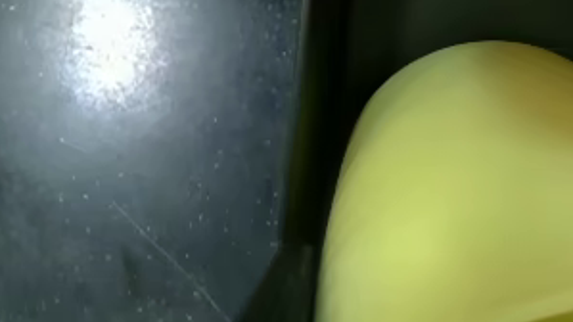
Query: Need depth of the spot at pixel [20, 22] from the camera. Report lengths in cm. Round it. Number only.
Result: 14
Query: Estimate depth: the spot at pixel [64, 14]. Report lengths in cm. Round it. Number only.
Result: 13
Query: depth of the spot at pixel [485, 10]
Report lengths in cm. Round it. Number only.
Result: 13
